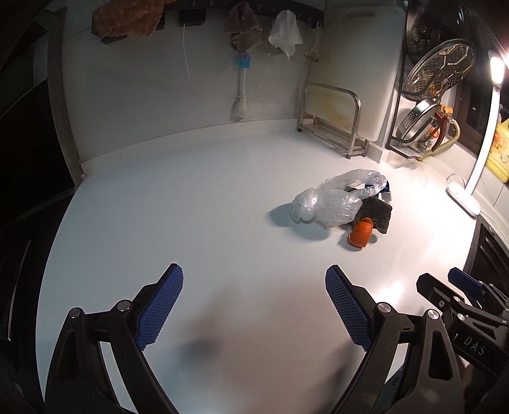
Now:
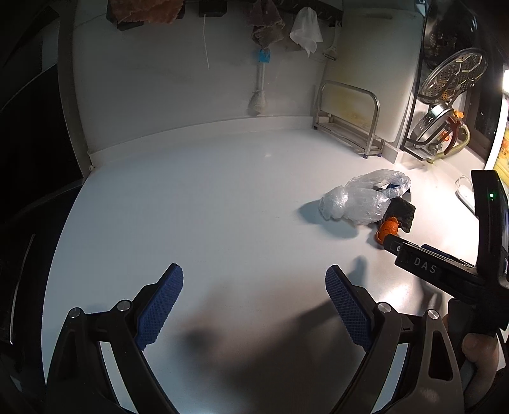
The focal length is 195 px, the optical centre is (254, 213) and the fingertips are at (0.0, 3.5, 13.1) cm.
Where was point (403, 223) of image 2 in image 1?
[378, 223]
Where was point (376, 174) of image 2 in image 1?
[350, 174]
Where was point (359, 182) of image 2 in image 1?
[331, 183]
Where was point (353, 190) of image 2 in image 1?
[323, 192]
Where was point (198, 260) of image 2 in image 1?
[186, 262]
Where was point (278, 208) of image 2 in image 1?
[252, 212]
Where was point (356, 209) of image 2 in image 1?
[325, 211]
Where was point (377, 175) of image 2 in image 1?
[350, 175]
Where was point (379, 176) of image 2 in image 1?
[353, 176]
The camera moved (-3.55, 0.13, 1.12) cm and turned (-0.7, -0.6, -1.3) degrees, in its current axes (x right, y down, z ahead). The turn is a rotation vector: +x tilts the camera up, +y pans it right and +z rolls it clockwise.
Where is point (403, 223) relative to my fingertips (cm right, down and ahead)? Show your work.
In image 1: (378, 223)
Lens distortion: too large to triangulate
Estimated depth ~ 21.2 cm
Right of the camera ~ 20.5 cm
Down from the camera ~ 1.4 cm
From the fingertips = (right, down, depth) - fingertips = (20.5, 1.4, 21.2) - (0.0, 3.5, 13.1) = (20.5, -2.1, 8.1) cm
Between the fingers? no
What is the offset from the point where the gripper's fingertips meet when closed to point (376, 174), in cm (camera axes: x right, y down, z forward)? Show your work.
In image 1: (350, 174)
Lens distortion: too large to triangulate
Estimated depth ~ 24.2 cm
Right of the camera ~ 17.8 cm
Down from the camera ~ -5.7 cm
From the fingertips = (right, down, depth) - fingertips = (17.8, -5.7, 24.2) - (0.0, 3.5, 13.1) = (17.8, -9.2, 11.1) cm
Between the fingers? no
